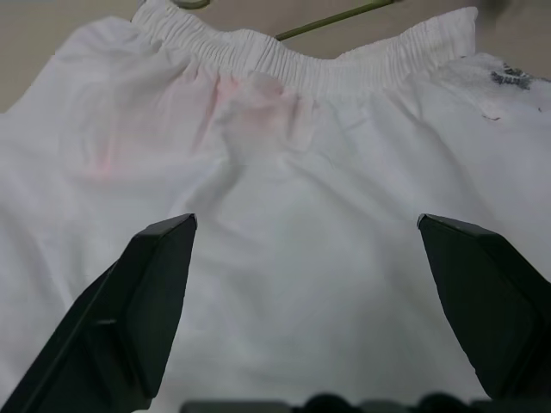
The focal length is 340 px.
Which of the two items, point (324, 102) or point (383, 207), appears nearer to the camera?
point (383, 207)

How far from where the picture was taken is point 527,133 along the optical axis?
0.505ft

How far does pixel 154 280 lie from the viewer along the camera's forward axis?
0.071 m

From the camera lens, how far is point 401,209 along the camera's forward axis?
0.173 meters

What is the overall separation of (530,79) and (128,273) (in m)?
0.199

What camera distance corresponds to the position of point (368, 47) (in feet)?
0.736

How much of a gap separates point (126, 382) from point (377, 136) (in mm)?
179

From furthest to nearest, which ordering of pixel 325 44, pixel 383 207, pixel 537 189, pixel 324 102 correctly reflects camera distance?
pixel 325 44 → pixel 324 102 → pixel 383 207 → pixel 537 189

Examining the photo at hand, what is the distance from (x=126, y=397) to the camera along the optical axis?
0.218 feet

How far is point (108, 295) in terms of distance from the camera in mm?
63

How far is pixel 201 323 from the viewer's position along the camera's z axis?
0.165 metres

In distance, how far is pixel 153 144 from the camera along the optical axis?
0.228m

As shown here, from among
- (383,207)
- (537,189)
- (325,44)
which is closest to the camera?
(537,189)

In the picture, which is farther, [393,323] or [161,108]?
[161,108]

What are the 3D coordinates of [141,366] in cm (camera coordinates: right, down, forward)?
(-2.6, 3.1, 6.6)

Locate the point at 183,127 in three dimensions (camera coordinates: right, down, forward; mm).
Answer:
(-62, -55, 230)

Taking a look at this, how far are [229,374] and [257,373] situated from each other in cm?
1.3

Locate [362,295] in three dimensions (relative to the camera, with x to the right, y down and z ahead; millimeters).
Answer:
(40, 40, 156)

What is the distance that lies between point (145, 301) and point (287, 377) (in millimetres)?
99

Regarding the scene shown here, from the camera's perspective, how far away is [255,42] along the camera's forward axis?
0.243 meters

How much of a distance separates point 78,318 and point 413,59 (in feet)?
0.688

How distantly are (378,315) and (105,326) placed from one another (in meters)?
0.120

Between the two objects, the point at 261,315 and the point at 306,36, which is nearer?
the point at 261,315
